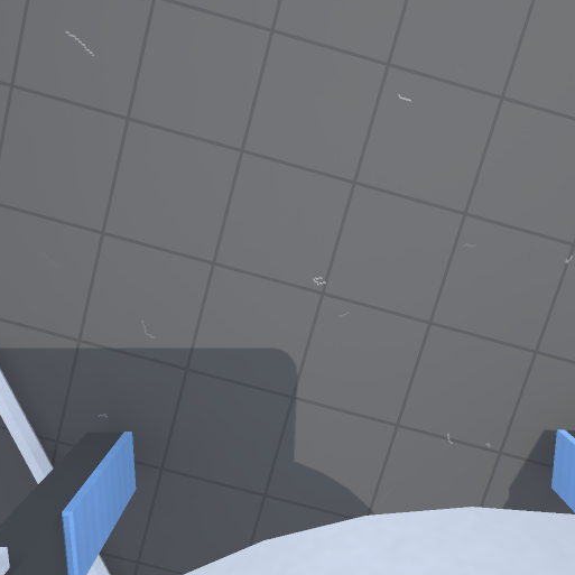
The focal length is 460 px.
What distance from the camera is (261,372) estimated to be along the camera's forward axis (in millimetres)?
97

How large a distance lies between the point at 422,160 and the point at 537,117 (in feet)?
0.08

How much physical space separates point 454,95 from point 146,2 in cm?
6.2

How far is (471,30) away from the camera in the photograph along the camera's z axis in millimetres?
87

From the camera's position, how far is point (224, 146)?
91mm

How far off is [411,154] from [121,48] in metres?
0.06

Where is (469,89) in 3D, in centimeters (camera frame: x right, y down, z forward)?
(3.6, -3.9, 8.9)

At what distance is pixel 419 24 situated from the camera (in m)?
0.09

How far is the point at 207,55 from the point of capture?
0.09m

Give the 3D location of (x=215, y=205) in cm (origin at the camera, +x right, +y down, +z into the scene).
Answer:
(-1.4, -1.7, 9.3)

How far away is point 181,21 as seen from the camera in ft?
0.29

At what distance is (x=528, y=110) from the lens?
89mm

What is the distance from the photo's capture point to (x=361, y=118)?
0.295 feet
